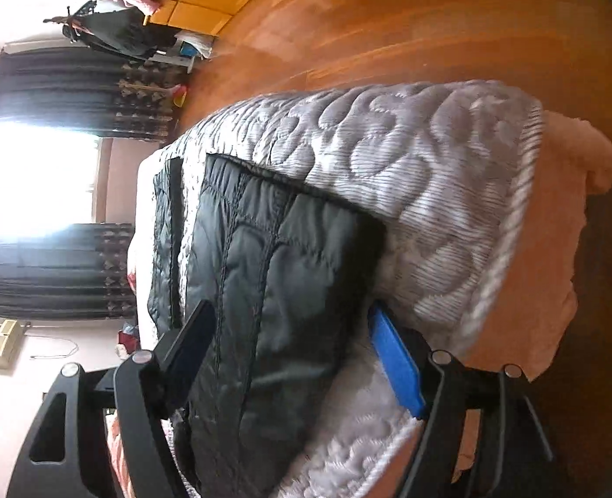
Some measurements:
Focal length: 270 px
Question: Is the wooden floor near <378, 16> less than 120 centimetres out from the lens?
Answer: Yes.

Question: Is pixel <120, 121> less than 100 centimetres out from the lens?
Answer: No.

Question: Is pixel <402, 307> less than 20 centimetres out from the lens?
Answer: Yes.

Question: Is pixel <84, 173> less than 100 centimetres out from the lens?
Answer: No.

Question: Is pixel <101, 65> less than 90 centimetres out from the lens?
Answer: No.

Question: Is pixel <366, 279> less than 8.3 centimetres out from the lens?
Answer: No.

